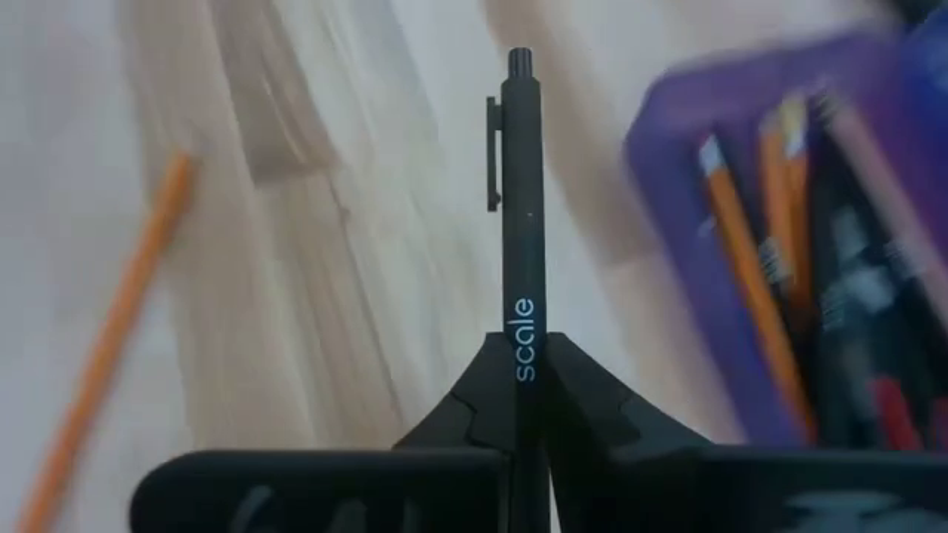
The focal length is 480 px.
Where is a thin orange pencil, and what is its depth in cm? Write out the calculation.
Position in the image: (726, 202)
Endpoints: (703, 142), (807, 436)
Size in pixels = sqrt((807 - 703)**2 + (436 - 142)**2) = 312 px
Physical size ~ 12.9 cm
Depth = focal length * physical size / size in pixels = 480 * 12.9 / 312 = 19.8 cm
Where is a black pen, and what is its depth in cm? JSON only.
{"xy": [514, 119], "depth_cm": 11.2}
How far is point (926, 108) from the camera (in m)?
0.21
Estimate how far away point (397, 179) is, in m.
0.21
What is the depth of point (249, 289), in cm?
19.4
